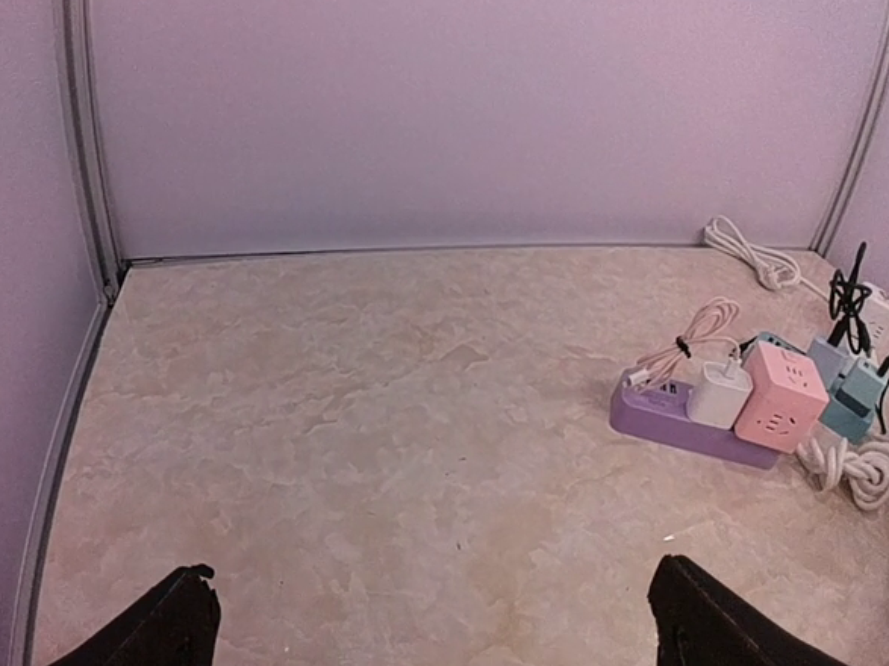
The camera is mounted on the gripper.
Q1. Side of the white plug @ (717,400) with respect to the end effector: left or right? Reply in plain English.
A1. Confirmed: right.

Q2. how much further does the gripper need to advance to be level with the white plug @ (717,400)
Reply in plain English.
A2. 24.3 centimeters or so.

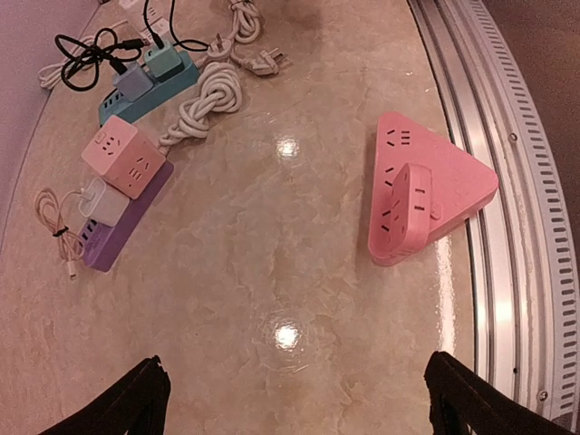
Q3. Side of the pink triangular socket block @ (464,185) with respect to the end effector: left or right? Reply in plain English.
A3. Confirmed: right.

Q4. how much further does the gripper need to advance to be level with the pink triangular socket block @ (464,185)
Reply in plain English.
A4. 17.3 centimeters or so.

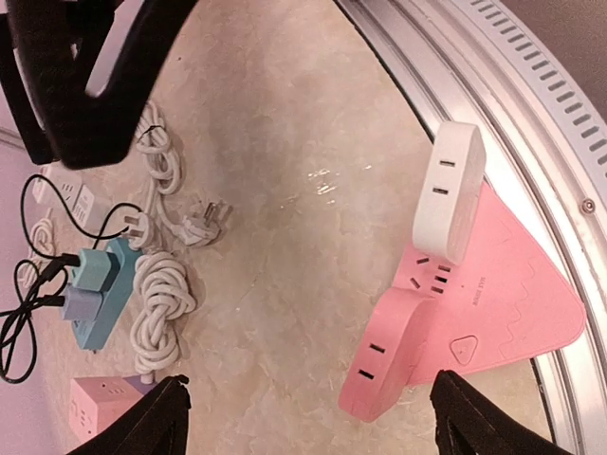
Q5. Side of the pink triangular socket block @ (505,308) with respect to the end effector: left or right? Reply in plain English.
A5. Confirmed: right.

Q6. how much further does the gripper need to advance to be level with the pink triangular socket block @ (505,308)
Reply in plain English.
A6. 5.4 centimeters or so.

